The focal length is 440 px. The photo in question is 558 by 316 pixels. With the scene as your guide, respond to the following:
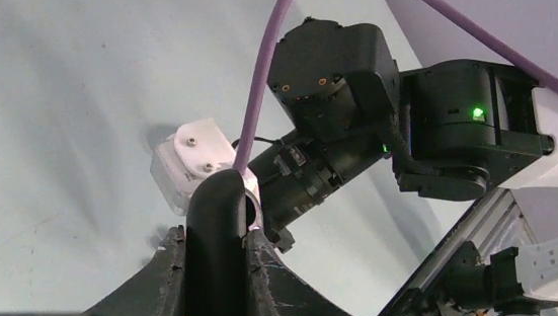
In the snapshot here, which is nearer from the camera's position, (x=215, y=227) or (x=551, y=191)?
(x=215, y=227)

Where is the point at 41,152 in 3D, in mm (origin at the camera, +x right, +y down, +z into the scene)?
(-225, -6, 389)

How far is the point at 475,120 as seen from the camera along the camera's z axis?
0.280m

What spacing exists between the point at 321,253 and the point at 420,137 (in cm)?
30.6

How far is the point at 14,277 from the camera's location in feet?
1.124

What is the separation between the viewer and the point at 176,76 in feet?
1.688

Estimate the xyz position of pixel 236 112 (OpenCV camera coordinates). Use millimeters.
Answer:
(-55, -56, 553)

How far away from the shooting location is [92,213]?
401mm

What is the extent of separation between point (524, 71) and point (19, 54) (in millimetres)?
427

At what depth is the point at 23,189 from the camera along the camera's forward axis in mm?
369

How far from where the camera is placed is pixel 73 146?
0.410 m

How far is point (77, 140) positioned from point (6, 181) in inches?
3.08

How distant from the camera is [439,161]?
29.0 centimetres

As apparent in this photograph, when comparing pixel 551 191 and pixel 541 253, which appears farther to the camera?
pixel 551 191

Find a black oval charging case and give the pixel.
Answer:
(218,295)

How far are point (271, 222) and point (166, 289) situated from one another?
22.6cm

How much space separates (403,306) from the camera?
626 mm
